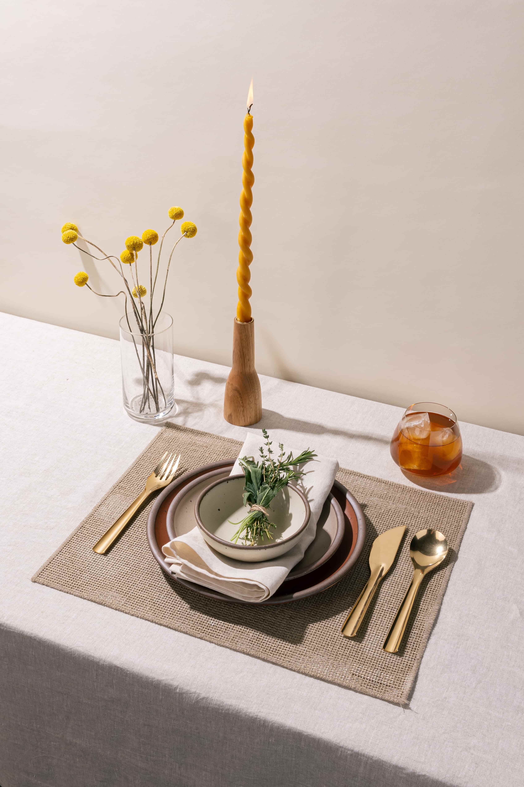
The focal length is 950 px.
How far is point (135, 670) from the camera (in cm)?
101.5
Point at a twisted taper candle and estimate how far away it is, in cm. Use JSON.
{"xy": [246, 226], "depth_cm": 126.4}
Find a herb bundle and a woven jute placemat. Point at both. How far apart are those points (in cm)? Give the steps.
Herb bundle: pixel (265, 488), depth ≈ 111.6 cm
Woven jute placemat: pixel (277, 622), depth ≈ 105.4 cm
Difference in the image plane ≈ 14.4 cm
Depth difference = 111.6 - 105.4 = 6.2 cm
Total distance = sqrt(difference in the image plane^2 + depth difference^2) = sqrt(14.4^2 + 6.2^2) = 15.7 cm
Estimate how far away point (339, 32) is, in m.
1.256
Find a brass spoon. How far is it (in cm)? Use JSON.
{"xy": [423, 564], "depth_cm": 113.7}
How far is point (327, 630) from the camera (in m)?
1.048
